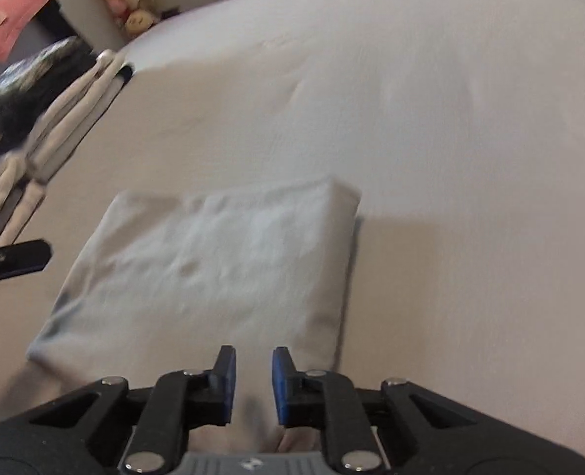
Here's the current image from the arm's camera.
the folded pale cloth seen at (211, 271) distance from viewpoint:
0.250 m.
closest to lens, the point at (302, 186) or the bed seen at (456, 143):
The point at (302, 186).
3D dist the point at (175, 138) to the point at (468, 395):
0.437 m.
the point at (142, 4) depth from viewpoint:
1.717 m.
